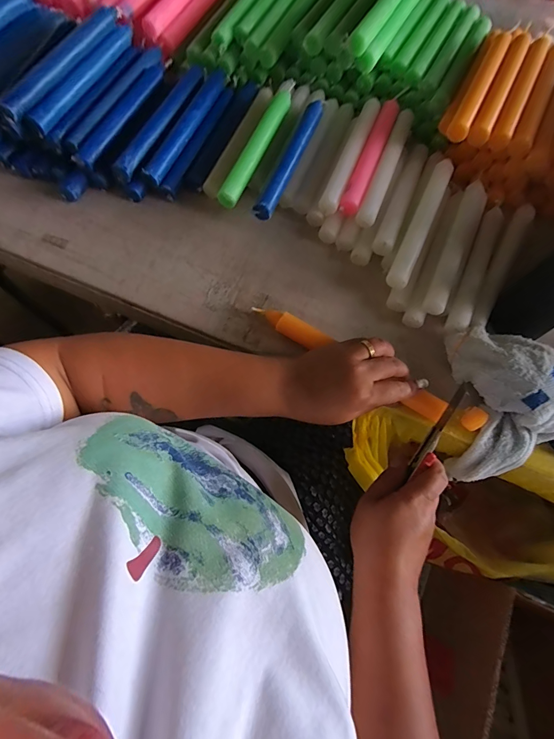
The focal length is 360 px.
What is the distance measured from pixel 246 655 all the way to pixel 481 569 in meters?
0.341

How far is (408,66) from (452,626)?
0.704 metres

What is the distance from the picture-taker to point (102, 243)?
1.383 feet

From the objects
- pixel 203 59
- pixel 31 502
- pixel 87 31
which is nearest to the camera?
pixel 31 502

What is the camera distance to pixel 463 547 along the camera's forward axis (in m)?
0.400

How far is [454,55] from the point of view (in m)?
0.479

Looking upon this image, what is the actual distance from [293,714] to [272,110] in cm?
56.4

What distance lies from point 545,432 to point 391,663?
25.0 cm

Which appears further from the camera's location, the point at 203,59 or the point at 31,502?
the point at 203,59

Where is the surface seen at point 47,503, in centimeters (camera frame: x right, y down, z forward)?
(-12.0, 7.0, 18.7)

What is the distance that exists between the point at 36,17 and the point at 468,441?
0.748 m

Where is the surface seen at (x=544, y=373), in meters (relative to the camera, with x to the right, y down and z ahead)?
(0.245, 0.004, 0.327)

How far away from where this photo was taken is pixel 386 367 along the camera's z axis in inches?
12.75

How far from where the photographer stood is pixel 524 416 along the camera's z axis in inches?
13.06

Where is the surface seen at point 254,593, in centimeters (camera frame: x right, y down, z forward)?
(-1.3, 12.5, 20.0)

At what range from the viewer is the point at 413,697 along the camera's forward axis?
0.264 meters

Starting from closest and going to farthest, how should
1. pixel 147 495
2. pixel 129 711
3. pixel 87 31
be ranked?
pixel 129 711
pixel 147 495
pixel 87 31

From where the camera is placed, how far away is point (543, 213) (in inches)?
17.71

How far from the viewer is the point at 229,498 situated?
25.2cm

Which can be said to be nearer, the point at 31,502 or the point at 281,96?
the point at 31,502

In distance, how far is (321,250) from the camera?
42.8cm

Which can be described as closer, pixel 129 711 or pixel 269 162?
pixel 129 711

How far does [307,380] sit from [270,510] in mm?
114
